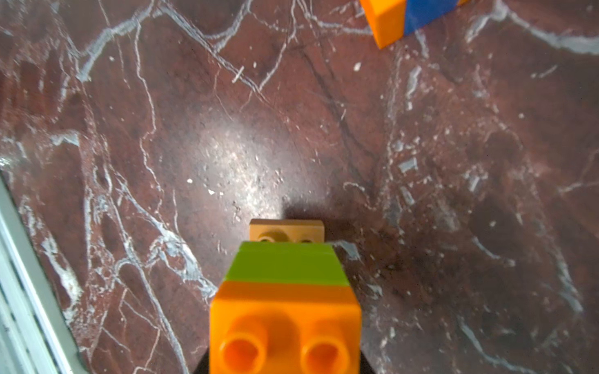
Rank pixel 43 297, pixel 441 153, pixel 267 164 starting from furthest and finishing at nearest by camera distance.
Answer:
pixel 43 297, pixel 267 164, pixel 441 153

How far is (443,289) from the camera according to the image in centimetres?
11.8

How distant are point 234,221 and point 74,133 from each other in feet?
0.445

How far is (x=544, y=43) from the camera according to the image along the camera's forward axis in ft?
0.326

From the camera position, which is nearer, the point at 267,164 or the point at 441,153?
the point at 441,153

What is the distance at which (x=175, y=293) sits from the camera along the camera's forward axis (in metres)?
0.164

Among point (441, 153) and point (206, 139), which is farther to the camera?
point (206, 139)

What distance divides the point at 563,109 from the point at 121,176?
0.711 feet

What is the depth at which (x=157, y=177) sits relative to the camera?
160mm

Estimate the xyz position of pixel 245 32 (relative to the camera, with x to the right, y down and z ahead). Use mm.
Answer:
(-27, -72, 133)

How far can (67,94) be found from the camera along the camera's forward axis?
178mm

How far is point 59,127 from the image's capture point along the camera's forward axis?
0.603 feet

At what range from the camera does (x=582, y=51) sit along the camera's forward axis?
0.317 feet

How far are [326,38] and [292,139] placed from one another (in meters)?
0.044

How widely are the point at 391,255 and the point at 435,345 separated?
3.8 cm

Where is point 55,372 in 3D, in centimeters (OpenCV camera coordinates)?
(-19.7, 14.0, 21.2)

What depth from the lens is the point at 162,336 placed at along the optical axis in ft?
0.561

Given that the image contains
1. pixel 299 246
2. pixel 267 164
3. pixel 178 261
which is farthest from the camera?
pixel 178 261

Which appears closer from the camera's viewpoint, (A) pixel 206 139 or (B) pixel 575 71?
(B) pixel 575 71

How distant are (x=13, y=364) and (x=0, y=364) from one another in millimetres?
18

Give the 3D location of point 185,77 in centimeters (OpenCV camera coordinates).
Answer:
(-6.3, -5.6, 14.6)

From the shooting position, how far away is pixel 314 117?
4.99 inches

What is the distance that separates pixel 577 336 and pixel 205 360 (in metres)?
0.128
